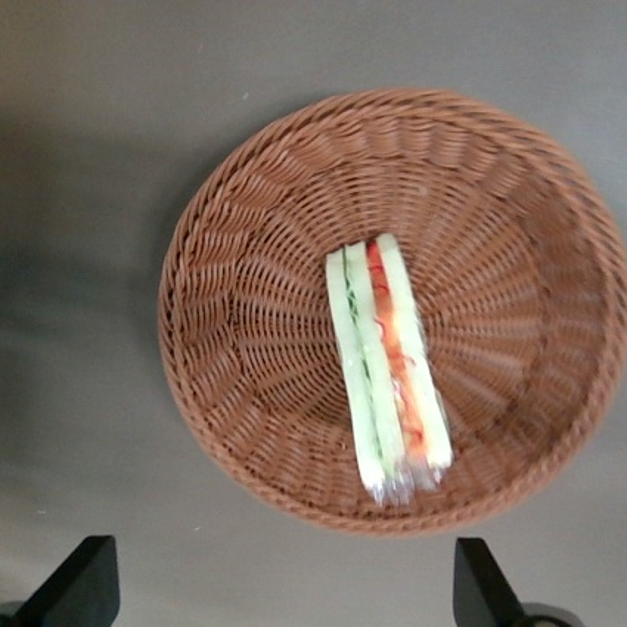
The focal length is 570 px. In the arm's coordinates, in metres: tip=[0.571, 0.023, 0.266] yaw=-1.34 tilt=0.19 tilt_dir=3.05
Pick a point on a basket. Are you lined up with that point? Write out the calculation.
Basket: pixel (511, 242)
Going straight down, the gripper lands at: (330, 339)
Gap right in the image ≈ 0.115 m
Gap up in the image ≈ 0.050 m
Image right, in the arm's axes = (cos(yaw), sin(yaw)) = (cos(-1.34), sin(-1.34)) = (0.229, -0.973)
Image up, in the arm's axes = (-sin(yaw), cos(yaw)) = (0.973, 0.229)
Move = gap right * image right + gap up * image up = 0.115 * (0.229, -0.973) + 0.050 * (0.973, 0.229) = (0.075, -0.100) m
Target = tip + move = (0.571, 0.023) + (0.075, -0.100) = (0.646, -0.077) m
Distance to move = sqrt(0.075^2 + (-0.100)^2) = 0.125 m
Lined up (within 0.02 m)? 0.125 >= 0.02, so no
